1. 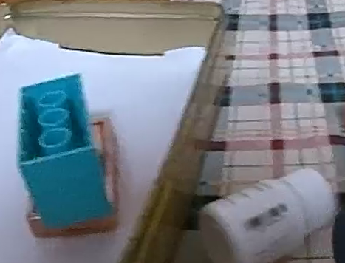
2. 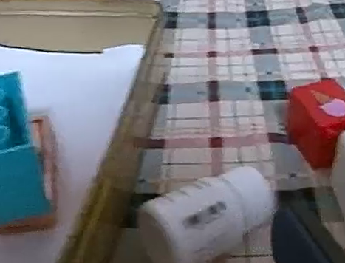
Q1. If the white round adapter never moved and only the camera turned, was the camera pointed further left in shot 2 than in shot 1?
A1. No.

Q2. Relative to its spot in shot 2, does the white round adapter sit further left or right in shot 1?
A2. Right.

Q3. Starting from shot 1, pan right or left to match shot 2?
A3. Right.

